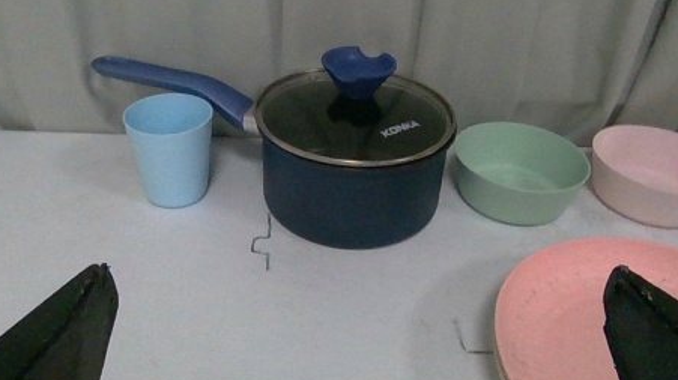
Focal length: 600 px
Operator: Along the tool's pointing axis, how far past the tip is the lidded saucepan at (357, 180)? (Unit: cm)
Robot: 30.3 cm.
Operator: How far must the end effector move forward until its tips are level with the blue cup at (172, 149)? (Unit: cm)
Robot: 35.8 cm.
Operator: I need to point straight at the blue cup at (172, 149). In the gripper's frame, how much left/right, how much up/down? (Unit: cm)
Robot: Left 10.9 cm / down 18.7 cm.
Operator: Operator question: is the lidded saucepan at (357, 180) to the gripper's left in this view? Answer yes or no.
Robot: No.
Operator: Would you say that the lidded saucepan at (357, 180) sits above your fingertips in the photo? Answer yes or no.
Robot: Yes.
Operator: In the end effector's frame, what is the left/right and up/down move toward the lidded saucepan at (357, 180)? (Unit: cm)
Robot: Right 4.1 cm / down 18.3 cm.
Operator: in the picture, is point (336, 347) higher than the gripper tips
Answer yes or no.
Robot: No.
